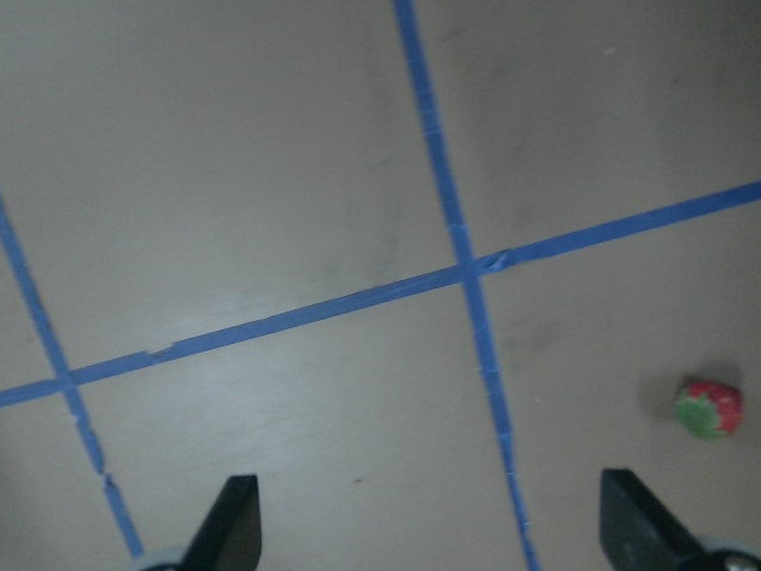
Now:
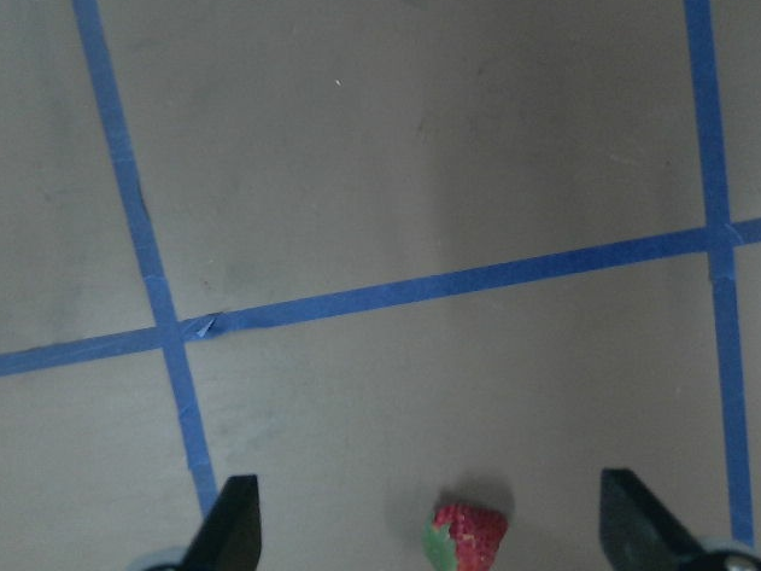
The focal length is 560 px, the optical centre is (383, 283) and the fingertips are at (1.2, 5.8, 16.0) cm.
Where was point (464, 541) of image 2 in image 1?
[723, 402]
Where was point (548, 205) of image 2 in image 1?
out of view
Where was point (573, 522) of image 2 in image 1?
out of view
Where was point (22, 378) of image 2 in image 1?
[350, 316]
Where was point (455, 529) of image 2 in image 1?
[713, 395]
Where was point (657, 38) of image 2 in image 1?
out of view
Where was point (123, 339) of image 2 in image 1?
[430, 278]
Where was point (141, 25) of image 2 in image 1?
[449, 20]
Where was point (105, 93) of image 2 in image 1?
[419, 78]
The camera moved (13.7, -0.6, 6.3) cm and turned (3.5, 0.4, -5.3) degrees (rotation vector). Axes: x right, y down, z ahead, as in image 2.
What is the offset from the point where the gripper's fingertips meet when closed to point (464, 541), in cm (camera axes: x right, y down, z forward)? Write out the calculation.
Same point in image 1: (723, 402)
Lens distortion: small
Corrected for the turn = (723, 402) rotated by (-3.5, -0.4, 5.3) degrees = (709, 469)
Parallax in x = 709 - 464 = 245 px
Pixels from centre = 709 - 383 = 326 px
Depth = (focal length * move right - pixels from centre * move ahead) / parallax = (560 * 13.7 - 326 * 6.3) / 245 = (7672 - 2053.8) / 245 = 5618.2 / 245 = 22.9 cm
Right of the camera = (x - centre x) * depth / focal length = (464 - 383) * 22.9 / 560 = 3.3 cm
Down from the camera = (y - centre y) * depth / focal length = (541 - 283) * 22.9 / 560 = 10.6 cm
From the fingertips = (right, down, depth) - fingertips = (3.3, 10.6, 22.9) - (1.2, 5.8, 16.0) = (2.1, 4.8, 6.9) cm
Between the fingers? no
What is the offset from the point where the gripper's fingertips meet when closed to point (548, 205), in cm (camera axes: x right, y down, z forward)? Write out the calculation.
Same point in image 1: out of view, so can't triangulate
Depth by eye ~ 22.8 cm
Right of the camera = (x - centre x) * depth / focal length = (548 - 383) * 22.8 / 560 = 6.7 cm
Down from the camera = (y - centre y) * depth / focal length = (205 - 283) * 22.8 / 560 = -3.2 cm
From the fingertips = (right, down, depth) - fingertips = (6.7, -3.2, 22.8) - (1.2, 5.8, 16.0) = (5.5, -9.0, 6.8) cm
Between the fingers? no
